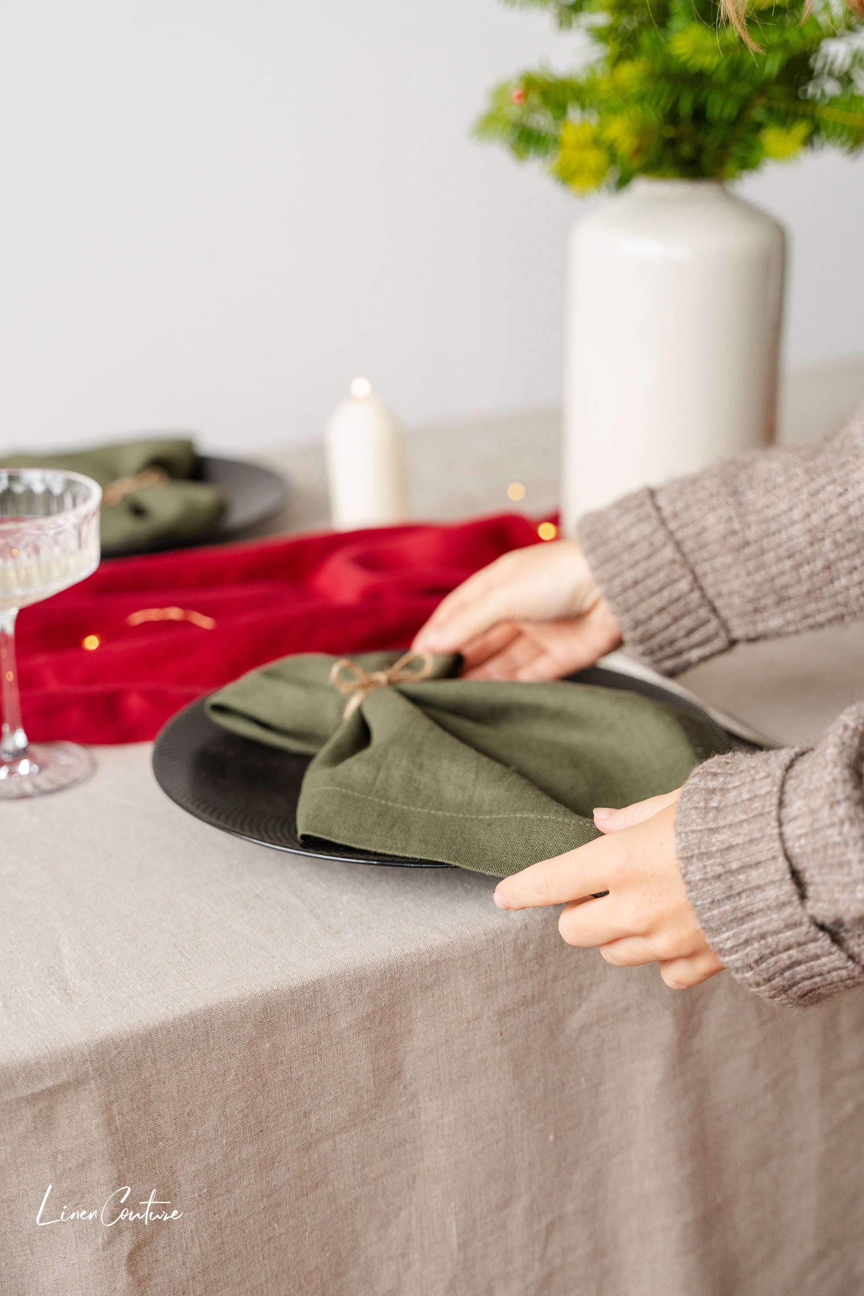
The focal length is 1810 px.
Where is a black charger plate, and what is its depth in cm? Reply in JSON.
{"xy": [277, 775], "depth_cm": 95.2}
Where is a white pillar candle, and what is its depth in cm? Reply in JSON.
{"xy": [364, 462], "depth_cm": 132.5}
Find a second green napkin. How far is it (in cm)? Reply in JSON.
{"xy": [464, 757], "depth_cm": 90.5}
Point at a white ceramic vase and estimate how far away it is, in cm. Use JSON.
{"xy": [668, 337], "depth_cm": 117.8}
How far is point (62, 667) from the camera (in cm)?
108.2
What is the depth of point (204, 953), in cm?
84.5
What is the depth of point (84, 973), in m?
0.83
